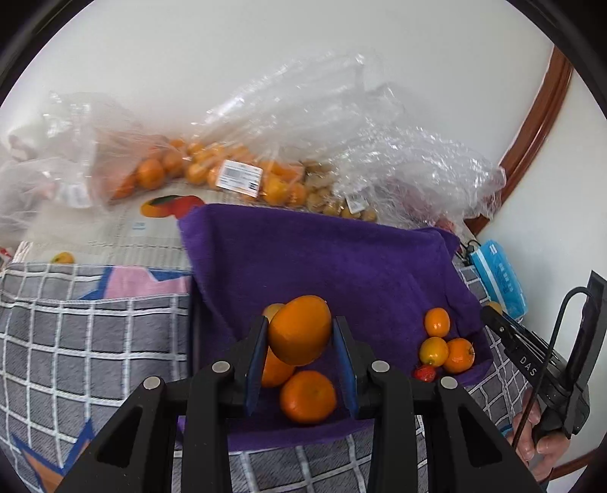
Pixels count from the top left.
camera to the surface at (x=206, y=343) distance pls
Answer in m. 0.156 metres
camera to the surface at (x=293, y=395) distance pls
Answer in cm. 13.6 centimetres
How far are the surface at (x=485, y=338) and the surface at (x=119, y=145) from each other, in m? 0.456 metres
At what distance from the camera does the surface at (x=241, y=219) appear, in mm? 219 millimetres
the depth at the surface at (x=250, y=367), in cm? 7.8 centimetres
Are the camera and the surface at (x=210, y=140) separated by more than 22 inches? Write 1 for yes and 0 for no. 0
